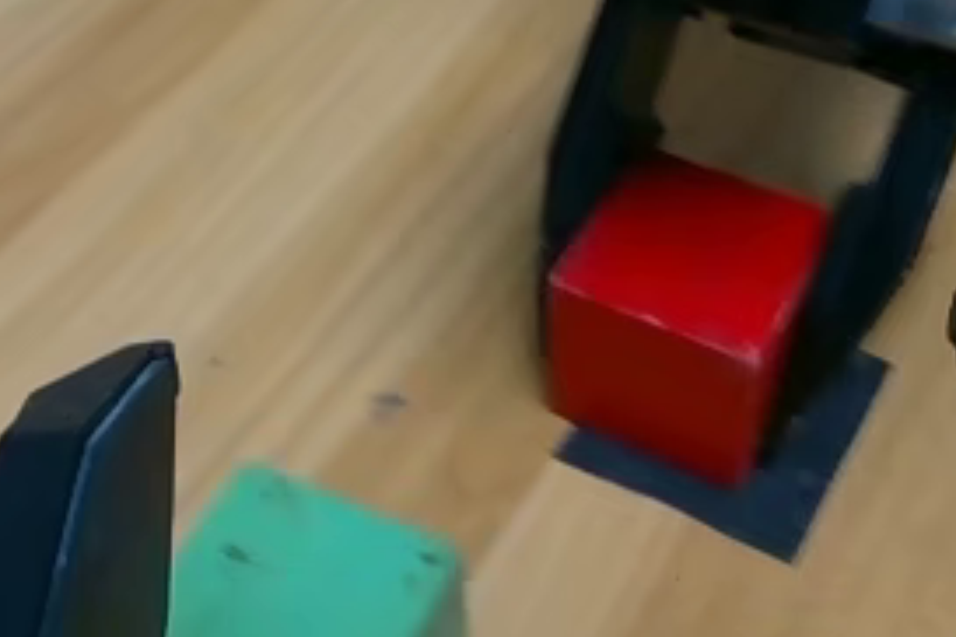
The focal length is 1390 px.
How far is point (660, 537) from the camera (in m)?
0.258
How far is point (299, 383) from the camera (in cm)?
28.9
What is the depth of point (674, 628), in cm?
24.5
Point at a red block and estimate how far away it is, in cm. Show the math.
Position in the image: (674, 299)
Edges: (629, 442), (717, 172)
Apparent span = sqrt((717 - 629)^2 + (442 - 172)^2) = 284 px
Physical span: about 5.4 cm
Depth = focal length * physical span / apparent span = 1390 * 5.4 / 284 = 26.4 cm
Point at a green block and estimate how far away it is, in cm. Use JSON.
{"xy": [316, 635], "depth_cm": 20.5}
